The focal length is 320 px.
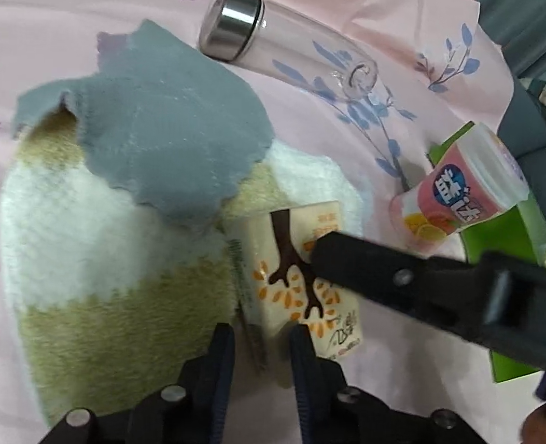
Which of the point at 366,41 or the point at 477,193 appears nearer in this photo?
the point at 477,193

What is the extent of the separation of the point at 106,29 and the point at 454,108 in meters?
0.66

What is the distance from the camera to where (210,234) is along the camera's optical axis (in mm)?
126

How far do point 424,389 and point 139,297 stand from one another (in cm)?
17.9

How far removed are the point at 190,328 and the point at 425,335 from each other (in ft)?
0.54

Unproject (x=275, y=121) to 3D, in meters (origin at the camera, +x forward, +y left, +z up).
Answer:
(0.230, -0.002, 0.075)

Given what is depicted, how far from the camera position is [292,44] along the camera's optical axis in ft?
0.79

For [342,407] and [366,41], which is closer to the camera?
[342,407]

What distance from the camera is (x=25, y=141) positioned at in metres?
0.11

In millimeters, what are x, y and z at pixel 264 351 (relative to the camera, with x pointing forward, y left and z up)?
(118, 3, -51)

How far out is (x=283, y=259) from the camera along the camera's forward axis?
121 millimetres

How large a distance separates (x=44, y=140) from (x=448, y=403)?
29.0cm

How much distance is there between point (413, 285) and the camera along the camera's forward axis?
3.10 inches

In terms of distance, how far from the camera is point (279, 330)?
4.60 inches

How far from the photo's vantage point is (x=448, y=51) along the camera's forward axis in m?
0.49

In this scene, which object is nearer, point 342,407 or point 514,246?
point 342,407

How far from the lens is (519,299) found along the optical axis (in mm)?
44

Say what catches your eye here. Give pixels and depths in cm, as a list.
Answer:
- tissue pack (298, 278): 12.3 cm
- pink tub (459, 195): 19.0 cm
- towel (101, 278): 11.3 cm
- bottle (282, 40): 23.5 cm
- grey cloth (163, 133): 13.0 cm
